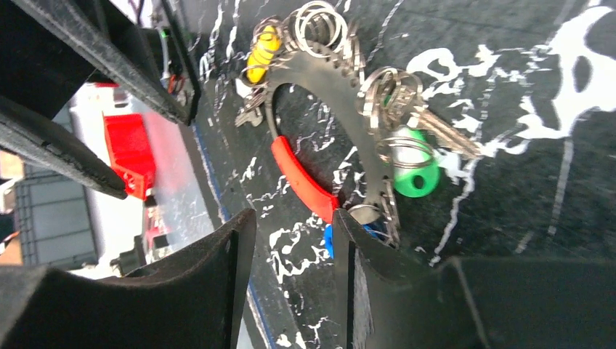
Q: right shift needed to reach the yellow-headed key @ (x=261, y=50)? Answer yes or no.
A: no
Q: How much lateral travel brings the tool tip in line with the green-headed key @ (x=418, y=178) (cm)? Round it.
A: 6cm right
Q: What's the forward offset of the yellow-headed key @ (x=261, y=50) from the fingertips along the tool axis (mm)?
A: 126mm
